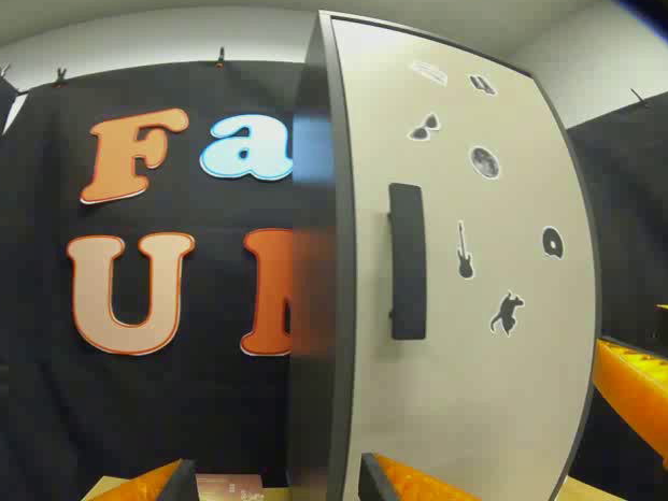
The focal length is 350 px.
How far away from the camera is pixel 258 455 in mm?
677

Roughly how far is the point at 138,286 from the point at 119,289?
0.048 metres

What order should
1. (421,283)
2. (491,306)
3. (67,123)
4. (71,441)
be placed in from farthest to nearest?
(67,123), (71,441), (491,306), (421,283)

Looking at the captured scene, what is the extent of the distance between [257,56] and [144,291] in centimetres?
90.8

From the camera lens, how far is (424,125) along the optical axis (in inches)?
14.47

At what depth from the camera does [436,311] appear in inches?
12.59

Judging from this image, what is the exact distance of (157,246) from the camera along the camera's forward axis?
28.39 inches

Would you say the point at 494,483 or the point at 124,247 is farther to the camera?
the point at 124,247

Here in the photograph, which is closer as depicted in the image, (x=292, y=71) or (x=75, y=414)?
(x=75, y=414)

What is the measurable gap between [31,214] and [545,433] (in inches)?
47.56

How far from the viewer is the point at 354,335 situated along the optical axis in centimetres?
29.7

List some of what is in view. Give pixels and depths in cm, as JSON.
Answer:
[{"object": "closed cabinet door", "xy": [469, 368], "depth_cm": 31.9}]

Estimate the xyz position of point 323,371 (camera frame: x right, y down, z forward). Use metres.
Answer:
(-0.009, 0.136, 0.328)

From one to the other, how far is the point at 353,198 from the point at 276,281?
0.471m

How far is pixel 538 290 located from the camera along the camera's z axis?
36.2 cm

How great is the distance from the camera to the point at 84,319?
65.2 cm

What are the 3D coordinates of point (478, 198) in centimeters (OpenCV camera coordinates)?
(16.1, -7.1, 36.2)

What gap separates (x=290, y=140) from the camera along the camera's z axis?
885 mm
